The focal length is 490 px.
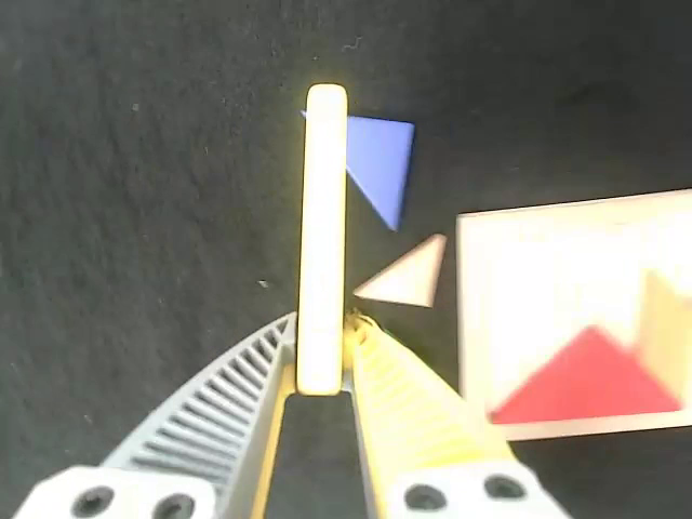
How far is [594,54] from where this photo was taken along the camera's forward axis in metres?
0.20

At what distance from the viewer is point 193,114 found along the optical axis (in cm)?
21.2

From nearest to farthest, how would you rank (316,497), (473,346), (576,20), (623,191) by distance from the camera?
(576,20)
(623,191)
(473,346)
(316,497)

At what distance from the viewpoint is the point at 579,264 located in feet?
0.74

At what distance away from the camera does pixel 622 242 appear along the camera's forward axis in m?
0.22

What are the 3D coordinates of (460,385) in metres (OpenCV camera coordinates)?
(0.062, 0.066, 0.245)

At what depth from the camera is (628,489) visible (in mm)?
263

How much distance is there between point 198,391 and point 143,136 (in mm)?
153

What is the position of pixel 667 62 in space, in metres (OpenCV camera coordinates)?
(0.135, -0.077, 0.198)

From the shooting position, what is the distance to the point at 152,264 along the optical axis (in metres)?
0.23

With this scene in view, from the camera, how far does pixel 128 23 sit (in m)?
0.20

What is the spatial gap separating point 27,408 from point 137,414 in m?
0.06

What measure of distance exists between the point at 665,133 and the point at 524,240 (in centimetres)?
7.1

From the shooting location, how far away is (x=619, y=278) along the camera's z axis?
0.23 metres

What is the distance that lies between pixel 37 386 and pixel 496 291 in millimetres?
234

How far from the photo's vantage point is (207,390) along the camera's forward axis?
0.10 meters

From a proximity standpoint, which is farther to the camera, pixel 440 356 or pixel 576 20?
pixel 440 356

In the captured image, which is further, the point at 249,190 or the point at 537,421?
the point at 537,421

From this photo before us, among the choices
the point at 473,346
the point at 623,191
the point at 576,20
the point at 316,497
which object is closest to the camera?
the point at 576,20

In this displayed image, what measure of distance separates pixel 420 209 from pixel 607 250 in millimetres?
87

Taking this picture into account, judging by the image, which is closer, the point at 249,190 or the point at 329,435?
the point at 249,190

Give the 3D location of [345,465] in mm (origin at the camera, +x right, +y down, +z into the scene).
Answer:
(6, 112, 261)

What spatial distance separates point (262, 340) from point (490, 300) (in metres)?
0.15
